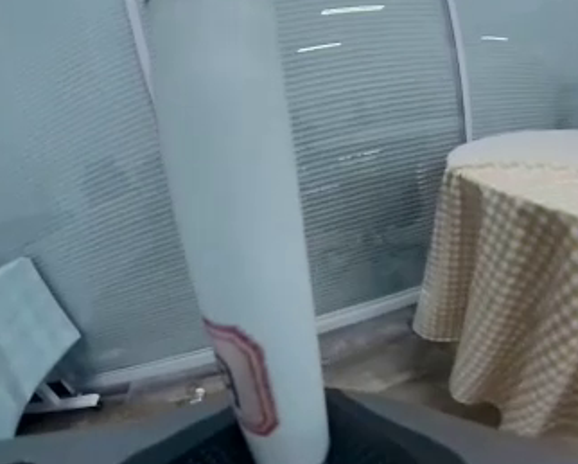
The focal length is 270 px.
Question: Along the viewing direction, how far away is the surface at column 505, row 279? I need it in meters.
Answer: ~0.334 meters.

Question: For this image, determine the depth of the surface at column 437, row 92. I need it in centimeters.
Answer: ~88.0 centimeters.

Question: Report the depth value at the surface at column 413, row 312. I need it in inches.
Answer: ~43.9 inches.

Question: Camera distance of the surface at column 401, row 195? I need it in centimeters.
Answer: ~100.5 centimeters.

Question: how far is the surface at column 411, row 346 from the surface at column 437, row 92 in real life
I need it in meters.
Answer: ~0.983 meters.

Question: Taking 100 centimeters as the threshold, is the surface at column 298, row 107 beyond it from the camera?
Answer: No.

